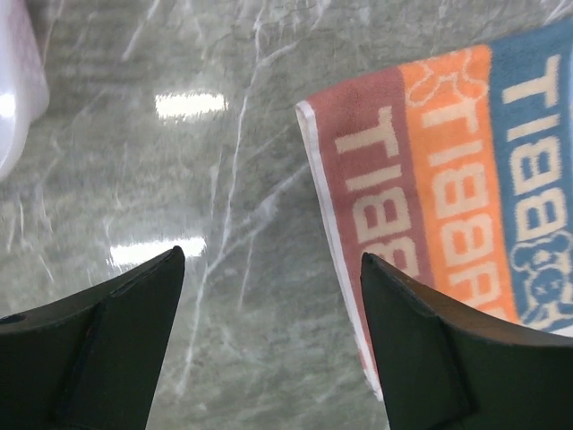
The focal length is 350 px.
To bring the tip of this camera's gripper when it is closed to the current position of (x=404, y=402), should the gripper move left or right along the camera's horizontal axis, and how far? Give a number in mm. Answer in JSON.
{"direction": "right", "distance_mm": 38}

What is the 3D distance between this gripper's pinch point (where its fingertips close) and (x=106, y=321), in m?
0.075

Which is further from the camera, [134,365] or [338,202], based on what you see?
[338,202]

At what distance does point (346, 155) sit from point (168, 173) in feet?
0.394

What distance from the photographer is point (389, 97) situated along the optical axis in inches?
8.92

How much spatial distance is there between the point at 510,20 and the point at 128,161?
278mm

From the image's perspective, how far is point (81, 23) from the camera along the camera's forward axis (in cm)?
20.9

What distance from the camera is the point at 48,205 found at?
0.231 m

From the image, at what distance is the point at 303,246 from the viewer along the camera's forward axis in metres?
0.259

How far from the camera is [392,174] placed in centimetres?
24.4

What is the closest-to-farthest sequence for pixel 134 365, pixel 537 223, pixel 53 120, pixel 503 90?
1. pixel 134 365
2. pixel 53 120
3. pixel 503 90
4. pixel 537 223

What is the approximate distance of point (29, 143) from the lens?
0.724 feet

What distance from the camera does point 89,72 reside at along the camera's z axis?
21.5cm

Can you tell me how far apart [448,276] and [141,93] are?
0.835 feet

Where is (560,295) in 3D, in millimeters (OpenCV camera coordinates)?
(226, 64, 285)

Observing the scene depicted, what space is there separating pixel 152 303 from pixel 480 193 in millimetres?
239

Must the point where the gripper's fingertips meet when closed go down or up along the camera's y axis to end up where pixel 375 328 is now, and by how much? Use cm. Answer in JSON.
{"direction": "down", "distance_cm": 2.2}

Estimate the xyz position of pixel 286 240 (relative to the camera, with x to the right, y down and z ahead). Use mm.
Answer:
(1, 17, 257)

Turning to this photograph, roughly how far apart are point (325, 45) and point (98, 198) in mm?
182

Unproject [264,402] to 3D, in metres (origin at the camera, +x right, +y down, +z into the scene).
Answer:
(-0.017, 0.153, 0.287)

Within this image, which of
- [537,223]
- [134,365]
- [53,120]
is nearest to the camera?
[134,365]

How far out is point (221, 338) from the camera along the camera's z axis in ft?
0.881

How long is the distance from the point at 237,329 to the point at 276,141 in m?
0.143

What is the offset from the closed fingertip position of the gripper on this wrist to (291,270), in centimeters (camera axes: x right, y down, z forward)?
(1.0, 2.2, 11.3)

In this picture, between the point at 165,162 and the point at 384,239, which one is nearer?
the point at 165,162

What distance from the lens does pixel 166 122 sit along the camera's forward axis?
0.747 feet
